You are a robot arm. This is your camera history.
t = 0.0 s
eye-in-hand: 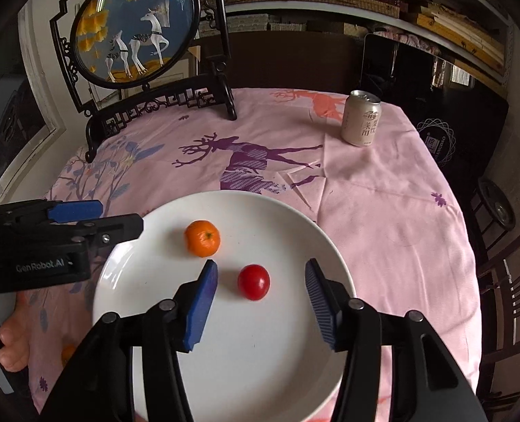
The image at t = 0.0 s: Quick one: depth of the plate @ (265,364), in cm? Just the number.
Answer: 14.9
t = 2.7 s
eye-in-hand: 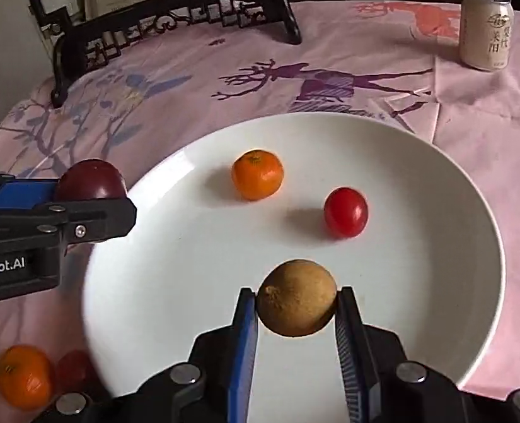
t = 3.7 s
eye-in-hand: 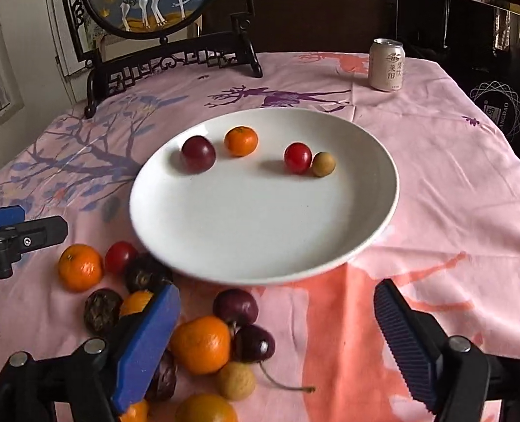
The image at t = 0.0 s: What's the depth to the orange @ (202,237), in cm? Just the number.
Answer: 20.6
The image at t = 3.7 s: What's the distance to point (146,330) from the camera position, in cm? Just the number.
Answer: 8.4
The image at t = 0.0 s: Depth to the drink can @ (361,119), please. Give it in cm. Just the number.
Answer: 29.3
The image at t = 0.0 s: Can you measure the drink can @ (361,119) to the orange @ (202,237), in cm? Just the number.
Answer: 29.9
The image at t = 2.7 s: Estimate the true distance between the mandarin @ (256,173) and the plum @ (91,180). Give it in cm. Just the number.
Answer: 12.9
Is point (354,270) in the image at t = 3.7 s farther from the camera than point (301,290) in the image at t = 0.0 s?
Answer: yes
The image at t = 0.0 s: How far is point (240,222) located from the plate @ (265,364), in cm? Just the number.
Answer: 14.8
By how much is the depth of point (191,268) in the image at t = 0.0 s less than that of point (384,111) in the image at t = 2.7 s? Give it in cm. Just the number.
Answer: 12.6
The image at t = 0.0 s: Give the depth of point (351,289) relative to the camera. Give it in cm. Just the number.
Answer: 15.8
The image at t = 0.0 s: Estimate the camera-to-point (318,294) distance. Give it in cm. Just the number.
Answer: 9.3
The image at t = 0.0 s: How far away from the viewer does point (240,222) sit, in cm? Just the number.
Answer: 23.0
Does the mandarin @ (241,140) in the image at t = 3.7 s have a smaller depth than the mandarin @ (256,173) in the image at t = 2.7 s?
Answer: no
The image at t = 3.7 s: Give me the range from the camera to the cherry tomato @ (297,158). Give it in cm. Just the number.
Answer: 30.1
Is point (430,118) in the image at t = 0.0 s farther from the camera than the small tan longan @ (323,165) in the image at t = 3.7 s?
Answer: yes
